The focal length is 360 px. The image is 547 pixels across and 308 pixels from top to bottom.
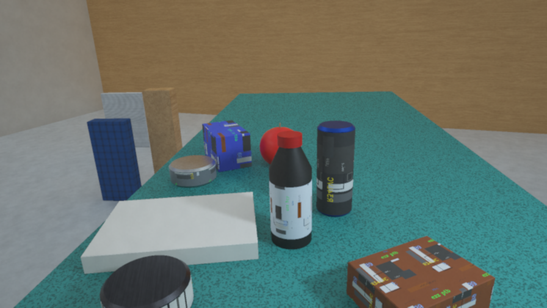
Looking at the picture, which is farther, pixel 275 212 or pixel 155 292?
pixel 275 212

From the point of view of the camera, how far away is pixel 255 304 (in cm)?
36.1

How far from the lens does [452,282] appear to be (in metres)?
0.325

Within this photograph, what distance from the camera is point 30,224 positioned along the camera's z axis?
185.1 centimetres

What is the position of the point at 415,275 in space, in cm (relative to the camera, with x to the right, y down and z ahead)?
(13.4, 11.4, 33.6)

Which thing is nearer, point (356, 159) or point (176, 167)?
point (176, 167)

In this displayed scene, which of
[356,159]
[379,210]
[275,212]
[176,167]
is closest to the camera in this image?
[275,212]

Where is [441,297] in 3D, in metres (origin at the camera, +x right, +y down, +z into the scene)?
(0.144, 0.123, 0.307)

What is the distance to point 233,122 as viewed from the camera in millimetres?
789

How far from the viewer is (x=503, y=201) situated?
553mm

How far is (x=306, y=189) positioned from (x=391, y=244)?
0.439 feet

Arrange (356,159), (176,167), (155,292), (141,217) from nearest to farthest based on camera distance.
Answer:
(155,292) → (141,217) → (176,167) → (356,159)

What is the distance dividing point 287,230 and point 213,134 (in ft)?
1.066

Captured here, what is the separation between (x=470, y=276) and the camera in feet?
1.088

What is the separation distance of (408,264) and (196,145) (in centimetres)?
62.7

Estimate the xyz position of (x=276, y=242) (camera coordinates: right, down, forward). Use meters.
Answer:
(0.004, 0.113, 0.455)

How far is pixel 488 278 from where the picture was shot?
328mm

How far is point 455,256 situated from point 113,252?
1.221ft

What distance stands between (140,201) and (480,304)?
0.450m

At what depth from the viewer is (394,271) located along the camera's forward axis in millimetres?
342

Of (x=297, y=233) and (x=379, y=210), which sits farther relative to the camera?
(x=379, y=210)

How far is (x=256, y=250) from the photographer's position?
1.401 ft

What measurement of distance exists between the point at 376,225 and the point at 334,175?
9.2cm
